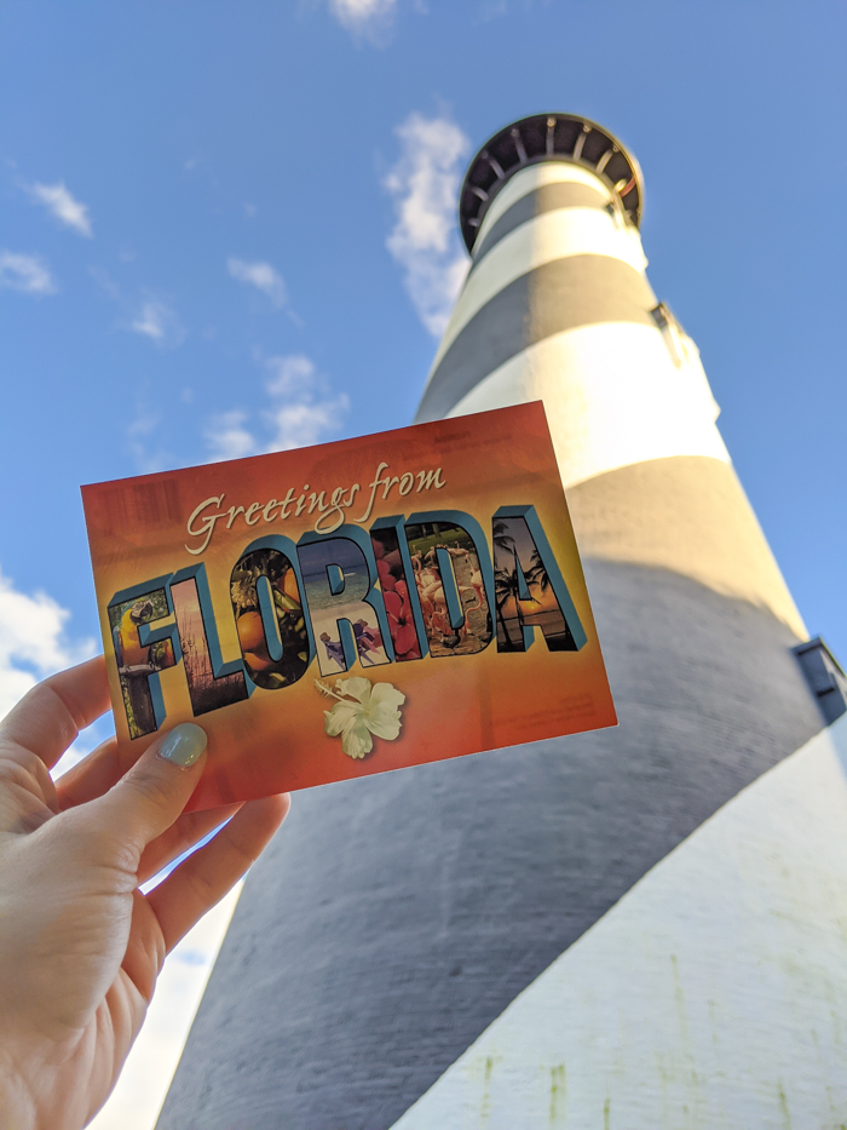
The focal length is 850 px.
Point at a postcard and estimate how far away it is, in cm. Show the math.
Pixel: (347, 603)
Edges: (101, 625), (583, 585)
Size in pixels = sqrt((583 - 101)^2 + (625 - 585)^2) = 484 px
Physical size ≈ 15.0 cm
Depth = focal length * physical size / size in pixels = 850 * 15.0 / 484 = 26.3 cm
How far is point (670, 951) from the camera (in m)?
0.321
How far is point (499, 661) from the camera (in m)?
0.264
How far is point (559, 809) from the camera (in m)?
0.378
